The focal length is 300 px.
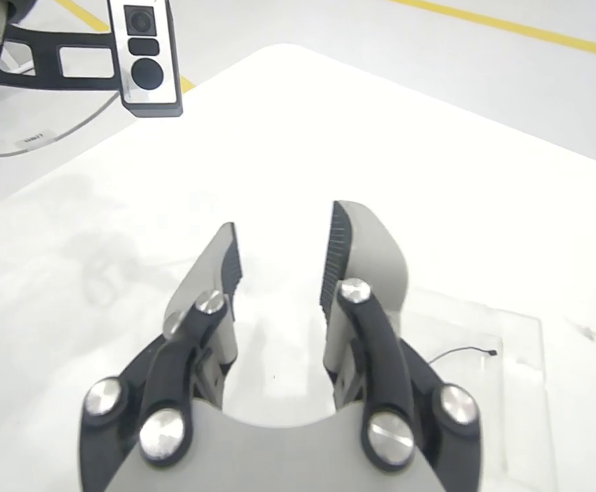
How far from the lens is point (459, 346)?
0.791 feet

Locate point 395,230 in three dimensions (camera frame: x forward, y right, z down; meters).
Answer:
(0.293, 0.093, -0.017)

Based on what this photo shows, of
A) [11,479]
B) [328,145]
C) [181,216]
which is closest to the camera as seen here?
[11,479]

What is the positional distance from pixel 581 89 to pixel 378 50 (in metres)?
0.941

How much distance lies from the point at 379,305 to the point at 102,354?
0.257 metres

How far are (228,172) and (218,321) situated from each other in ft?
0.944

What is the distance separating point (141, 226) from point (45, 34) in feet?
0.604

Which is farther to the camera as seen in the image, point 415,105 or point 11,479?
point 415,105

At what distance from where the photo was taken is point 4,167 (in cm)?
137.9

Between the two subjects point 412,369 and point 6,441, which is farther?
point 6,441

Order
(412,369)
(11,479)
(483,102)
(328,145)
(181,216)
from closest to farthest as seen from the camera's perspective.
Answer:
(412,369) → (11,479) → (181,216) → (328,145) → (483,102)

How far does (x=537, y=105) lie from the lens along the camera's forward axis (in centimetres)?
131.5

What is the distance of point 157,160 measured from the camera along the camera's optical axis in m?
0.361

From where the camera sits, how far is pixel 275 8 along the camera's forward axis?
201.1cm

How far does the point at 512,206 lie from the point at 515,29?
197.5 cm

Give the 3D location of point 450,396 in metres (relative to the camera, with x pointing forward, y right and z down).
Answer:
(0.071, 0.033, 0.032)

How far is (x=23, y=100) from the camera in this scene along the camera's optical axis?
167.2 cm

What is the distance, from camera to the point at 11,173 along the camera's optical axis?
1360 mm

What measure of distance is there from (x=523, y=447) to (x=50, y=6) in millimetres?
3941

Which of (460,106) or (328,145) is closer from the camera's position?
(328,145)

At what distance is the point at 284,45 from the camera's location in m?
0.488

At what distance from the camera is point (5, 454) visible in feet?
0.711

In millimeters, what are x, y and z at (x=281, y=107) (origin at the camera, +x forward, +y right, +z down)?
(402, -24, -196)
